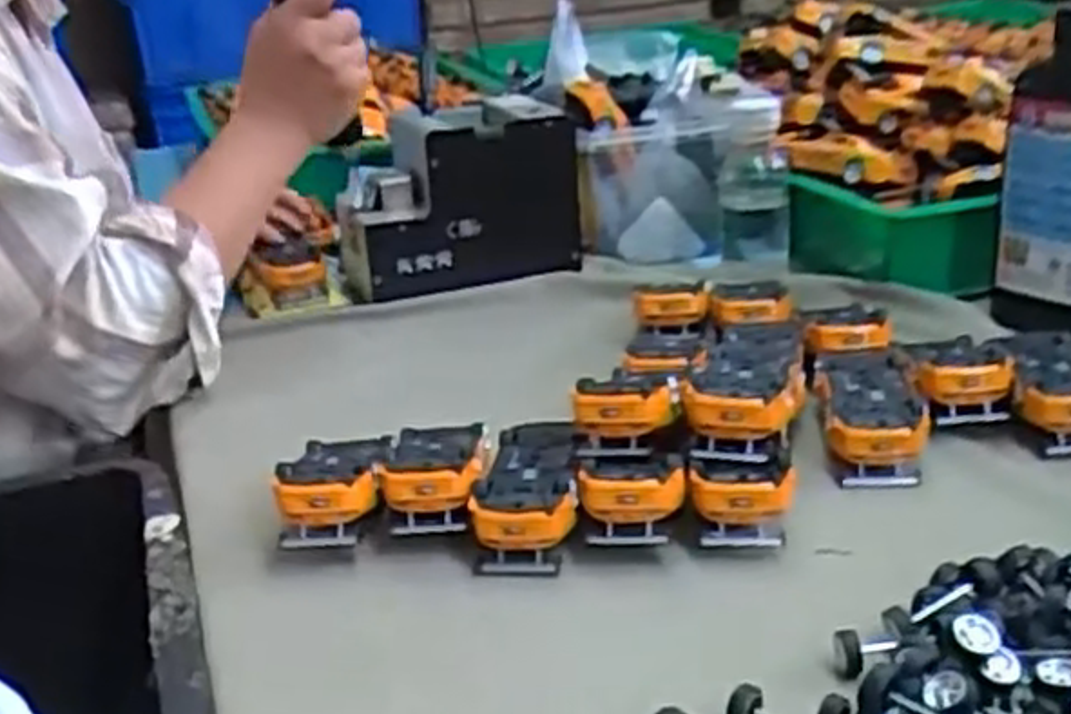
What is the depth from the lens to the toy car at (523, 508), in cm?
69.3
